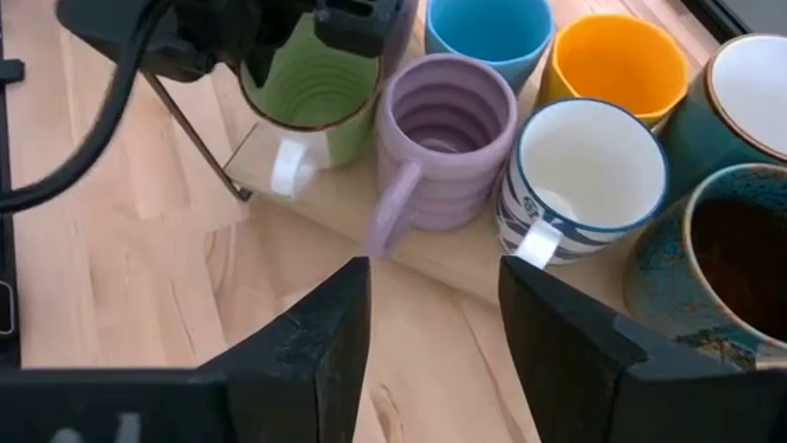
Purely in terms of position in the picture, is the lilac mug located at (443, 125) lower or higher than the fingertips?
higher
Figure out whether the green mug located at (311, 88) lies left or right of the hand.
left
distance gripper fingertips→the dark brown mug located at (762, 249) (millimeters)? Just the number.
256
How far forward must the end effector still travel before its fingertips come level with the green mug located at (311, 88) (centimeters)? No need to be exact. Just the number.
23
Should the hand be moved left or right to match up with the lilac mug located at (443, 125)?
right
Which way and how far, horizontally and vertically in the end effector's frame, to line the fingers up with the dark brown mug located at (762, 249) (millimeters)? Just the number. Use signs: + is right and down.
(204, 66)
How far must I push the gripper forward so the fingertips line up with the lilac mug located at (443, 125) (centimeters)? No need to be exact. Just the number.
22
